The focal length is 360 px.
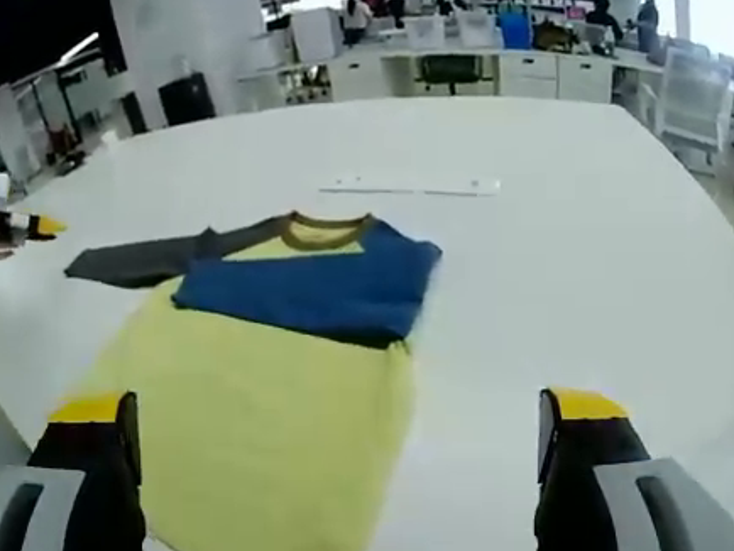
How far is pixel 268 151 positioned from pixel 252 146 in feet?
0.28

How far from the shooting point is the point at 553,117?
2.480ft

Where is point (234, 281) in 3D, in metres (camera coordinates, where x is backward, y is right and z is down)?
(-0.427, -0.165, 0.009)

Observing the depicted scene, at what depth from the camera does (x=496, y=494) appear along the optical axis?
0.696 ft

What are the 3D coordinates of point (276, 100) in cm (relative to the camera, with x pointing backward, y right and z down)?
(-311.6, -86.9, -170.0)

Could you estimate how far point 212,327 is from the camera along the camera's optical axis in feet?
1.22

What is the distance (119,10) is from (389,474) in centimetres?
386.9

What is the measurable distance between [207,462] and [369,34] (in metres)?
5.19

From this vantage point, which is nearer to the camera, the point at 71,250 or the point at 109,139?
the point at 71,250

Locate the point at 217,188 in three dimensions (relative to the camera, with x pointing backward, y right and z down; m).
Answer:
(-0.676, -0.307, -0.176)

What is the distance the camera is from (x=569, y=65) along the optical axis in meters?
1.71

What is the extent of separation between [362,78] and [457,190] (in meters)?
2.05

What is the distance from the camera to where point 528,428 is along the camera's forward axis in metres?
0.25

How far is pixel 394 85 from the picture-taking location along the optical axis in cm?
237.1

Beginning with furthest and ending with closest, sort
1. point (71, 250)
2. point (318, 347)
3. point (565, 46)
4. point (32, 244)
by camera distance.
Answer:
point (565, 46) > point (32, 244) > point (71, 250) > point (318, 347)

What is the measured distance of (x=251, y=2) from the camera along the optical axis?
8.443 feet

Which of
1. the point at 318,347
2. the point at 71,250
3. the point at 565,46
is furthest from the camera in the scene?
the point at 565,46

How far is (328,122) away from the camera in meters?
0.91

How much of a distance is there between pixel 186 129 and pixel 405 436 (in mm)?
1378

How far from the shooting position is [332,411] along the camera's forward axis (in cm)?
28.4

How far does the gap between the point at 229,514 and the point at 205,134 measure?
1.17 m

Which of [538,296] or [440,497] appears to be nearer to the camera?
[440,497]
